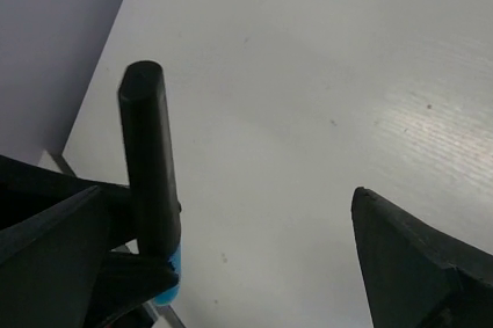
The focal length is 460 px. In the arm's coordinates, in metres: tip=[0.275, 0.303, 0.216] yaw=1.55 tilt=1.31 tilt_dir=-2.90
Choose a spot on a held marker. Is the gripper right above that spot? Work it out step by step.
Held marker: at (150, 155)
Where the gripper would land: (458, 245)
Gap right in the picture ≈ -0.010 m
Gap up in the picture ≈ 0.011 m
Picture right, in the arm's axes = (cos(yaw), sin(yaw)) = (cos(1.55), sin(1.55)) = (0.021, 1.000)
Picture up, in the arm's axes = (-sin(yaw), cos(yaw)) = (-1.000, 0.021)
Move = gap right × picture right + gap up × picture up = -0.010 × (0.021, 1.000) + 0.011 × (-1.000, 0.021) = (-0.011, -0.010) m
New position = tip + move = (0.275, 0.303) + (-0.011, -0.010) = (0.264, 0.293) m
Length of the move = √((-0.011)² + (-0.010)²) = 0.015 m
Lined up (within 0.02 m)? 0.015 < 0.02, so yes
